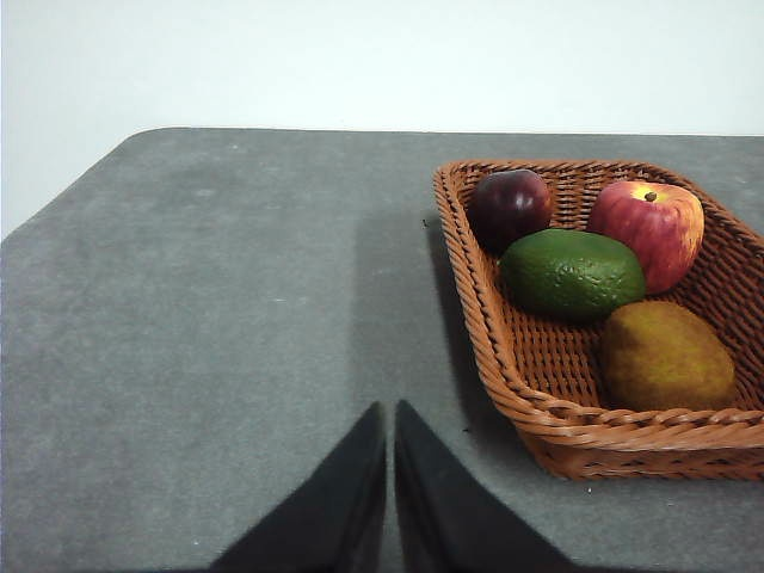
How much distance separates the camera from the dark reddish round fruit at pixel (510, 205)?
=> 38 cm
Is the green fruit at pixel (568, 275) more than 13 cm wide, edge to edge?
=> nope
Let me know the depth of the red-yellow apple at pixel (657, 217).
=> 33 cm
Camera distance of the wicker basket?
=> 31 cm
